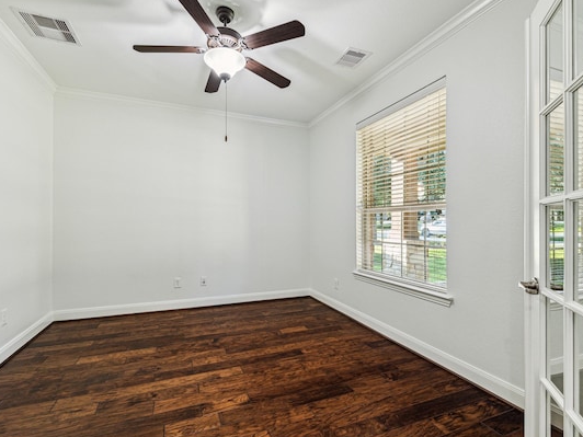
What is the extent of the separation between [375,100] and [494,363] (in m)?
2.52

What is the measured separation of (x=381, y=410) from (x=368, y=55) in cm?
281

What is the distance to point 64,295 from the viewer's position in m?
3.27

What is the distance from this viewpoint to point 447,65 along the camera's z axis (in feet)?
7.50

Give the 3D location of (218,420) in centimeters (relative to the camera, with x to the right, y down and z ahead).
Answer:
(-43, 118, 170)

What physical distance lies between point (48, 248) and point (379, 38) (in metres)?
3.97

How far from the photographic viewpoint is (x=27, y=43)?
7.85 ft

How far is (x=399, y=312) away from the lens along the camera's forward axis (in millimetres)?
2769

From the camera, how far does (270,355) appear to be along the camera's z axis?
2.51m

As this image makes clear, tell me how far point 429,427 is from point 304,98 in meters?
3.33

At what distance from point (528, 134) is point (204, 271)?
3579 millimetres

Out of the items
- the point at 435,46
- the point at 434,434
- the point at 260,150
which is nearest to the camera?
the point at 434,434

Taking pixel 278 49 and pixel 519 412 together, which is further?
pixel 278 49

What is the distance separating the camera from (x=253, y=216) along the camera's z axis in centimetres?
417

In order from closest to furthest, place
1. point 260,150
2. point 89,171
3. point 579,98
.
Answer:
point 579,98 < point 89,171 < point 260,150

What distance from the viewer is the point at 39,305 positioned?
117 inches

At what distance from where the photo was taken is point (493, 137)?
1.98 meters

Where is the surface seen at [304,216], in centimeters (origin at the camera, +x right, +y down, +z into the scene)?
(19, -4, 447)

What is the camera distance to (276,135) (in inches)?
169

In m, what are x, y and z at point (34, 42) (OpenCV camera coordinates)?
(-2.22, -1.52, 2.38)

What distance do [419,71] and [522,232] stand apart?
1586 millimetres

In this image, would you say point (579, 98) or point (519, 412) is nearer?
point (579, 98)

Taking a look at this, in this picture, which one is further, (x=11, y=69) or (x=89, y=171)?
(x=89, y=171)
